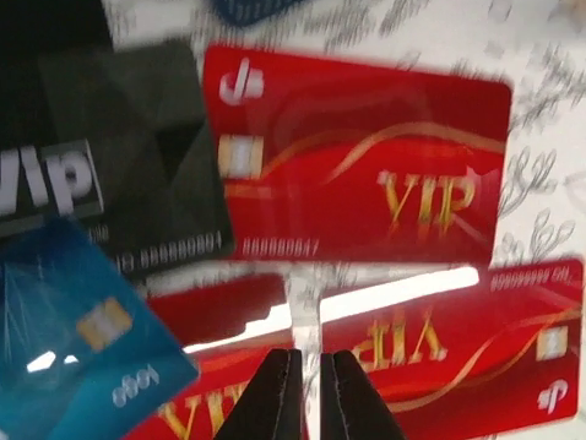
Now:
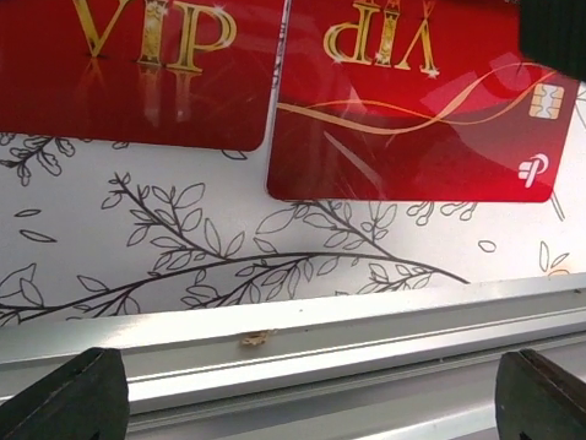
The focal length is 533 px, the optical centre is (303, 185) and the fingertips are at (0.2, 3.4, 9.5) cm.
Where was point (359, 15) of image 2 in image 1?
[374, 334]
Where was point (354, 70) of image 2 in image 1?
[376, 375]
